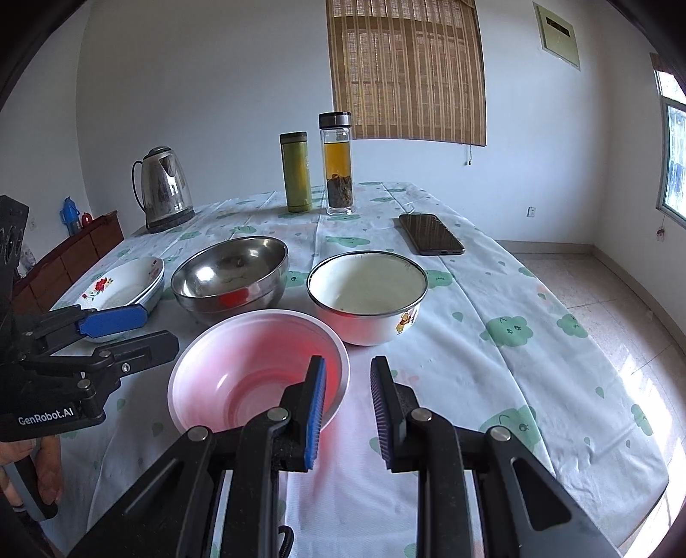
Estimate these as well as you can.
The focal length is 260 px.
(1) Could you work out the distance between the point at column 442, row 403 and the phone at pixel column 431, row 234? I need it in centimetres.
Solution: Roughly 30.3 cm.
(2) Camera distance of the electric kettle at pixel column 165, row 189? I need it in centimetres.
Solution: Looks like 57.2 cm.
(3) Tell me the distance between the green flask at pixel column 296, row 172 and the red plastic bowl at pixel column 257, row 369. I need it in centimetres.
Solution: 46.8 cm
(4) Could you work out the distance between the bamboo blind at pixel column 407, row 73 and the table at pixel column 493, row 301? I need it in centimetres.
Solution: I get 192.4 cm.
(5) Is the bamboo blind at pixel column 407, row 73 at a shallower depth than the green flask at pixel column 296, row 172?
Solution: no
